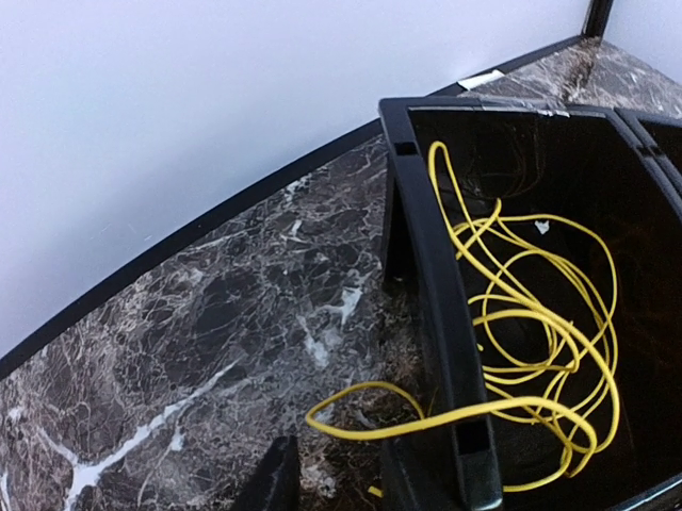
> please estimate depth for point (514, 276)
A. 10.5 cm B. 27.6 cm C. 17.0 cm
C. 17.0 cm
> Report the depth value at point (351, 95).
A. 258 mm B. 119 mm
A. 258 mm
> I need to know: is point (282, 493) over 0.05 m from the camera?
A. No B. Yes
B. Yes
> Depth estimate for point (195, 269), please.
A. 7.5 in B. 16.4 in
A. 7.5 in
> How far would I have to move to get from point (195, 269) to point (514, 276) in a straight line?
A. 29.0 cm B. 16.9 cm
B. 16.9 cm
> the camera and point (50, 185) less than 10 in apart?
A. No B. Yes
B. Yes
